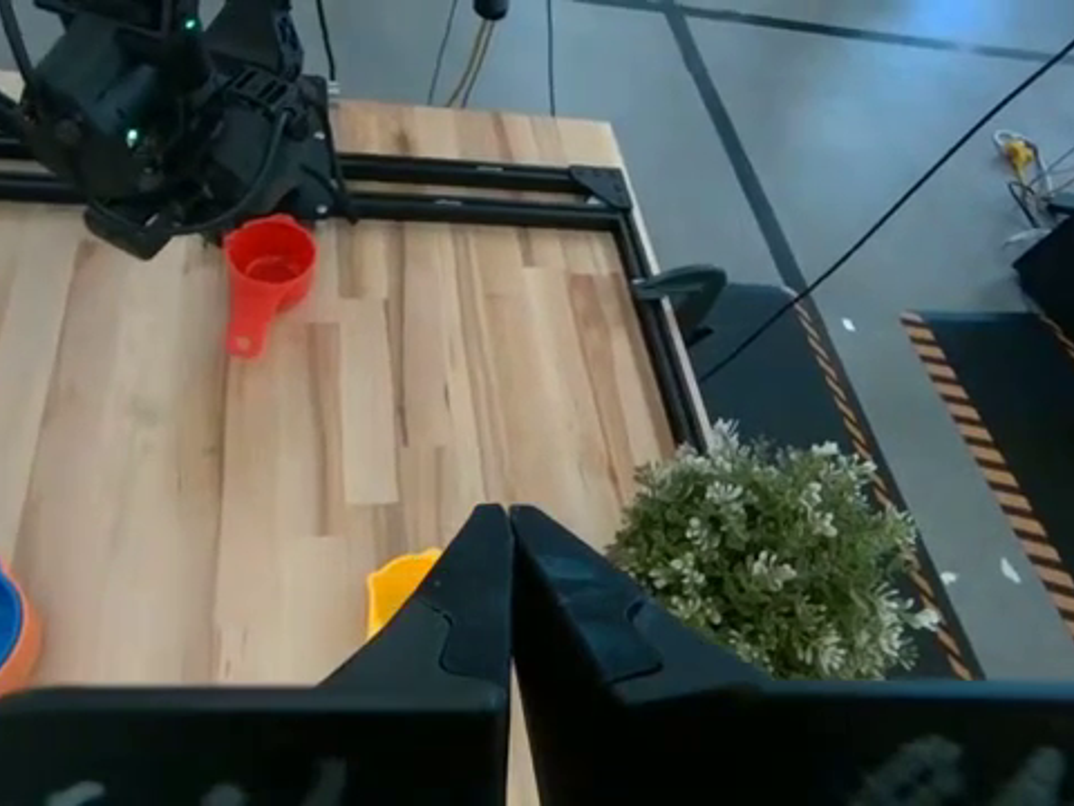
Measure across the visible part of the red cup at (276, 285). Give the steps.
True size: about 6.7 cm
Endpoints: (230, 287), (310, 285)
Size in the image = sqrt((310 - 230)^2 + (287 - 285)^2) = 80 px
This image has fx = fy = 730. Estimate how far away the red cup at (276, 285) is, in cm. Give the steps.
Distance from the camera = focal length * true size / size in the image = 730 * 6.7 / 80 = 61.1 cm
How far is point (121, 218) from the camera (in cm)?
47.4
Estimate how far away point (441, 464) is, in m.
0.600
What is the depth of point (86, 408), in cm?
57.0
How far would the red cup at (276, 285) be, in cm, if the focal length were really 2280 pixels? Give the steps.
Distance from the camera = focal length * true size / size in the image = 2280 * 6.7 / 80 = 190.9 cm
